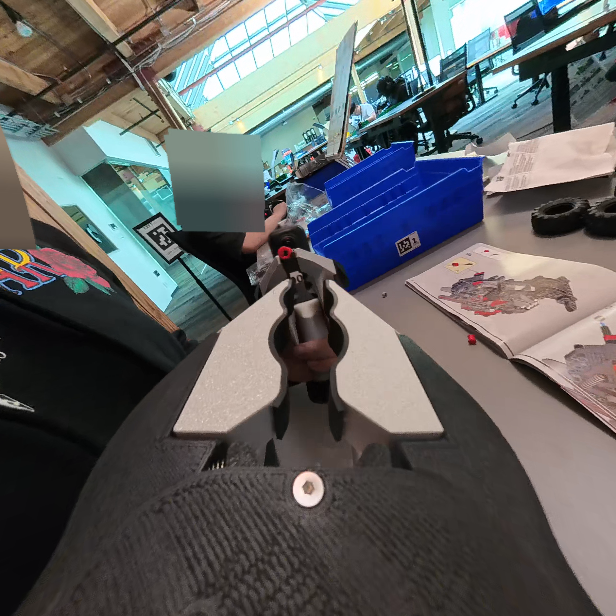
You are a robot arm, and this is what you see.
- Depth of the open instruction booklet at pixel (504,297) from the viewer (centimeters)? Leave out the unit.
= 29.1
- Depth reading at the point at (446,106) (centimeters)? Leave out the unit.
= 294.8
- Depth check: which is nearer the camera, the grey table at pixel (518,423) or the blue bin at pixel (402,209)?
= grey table
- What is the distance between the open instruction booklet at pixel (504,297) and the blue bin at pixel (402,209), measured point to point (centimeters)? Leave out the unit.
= 20.2
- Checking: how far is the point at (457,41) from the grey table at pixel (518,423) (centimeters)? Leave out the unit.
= 678.0
